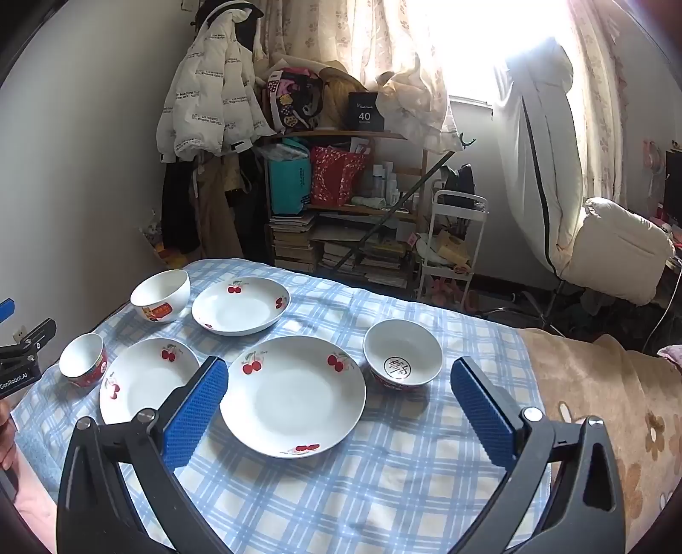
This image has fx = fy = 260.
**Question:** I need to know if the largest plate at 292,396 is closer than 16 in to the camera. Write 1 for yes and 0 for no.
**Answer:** 1

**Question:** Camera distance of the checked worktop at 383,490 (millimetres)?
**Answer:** 217 mm

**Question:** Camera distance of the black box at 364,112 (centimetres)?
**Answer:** 86.1 cm

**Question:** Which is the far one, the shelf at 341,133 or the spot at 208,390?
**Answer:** the shelf at 341,133

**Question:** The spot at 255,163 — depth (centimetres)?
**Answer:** 119.4 cm

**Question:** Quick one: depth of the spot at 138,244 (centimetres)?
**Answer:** 103.9 cm

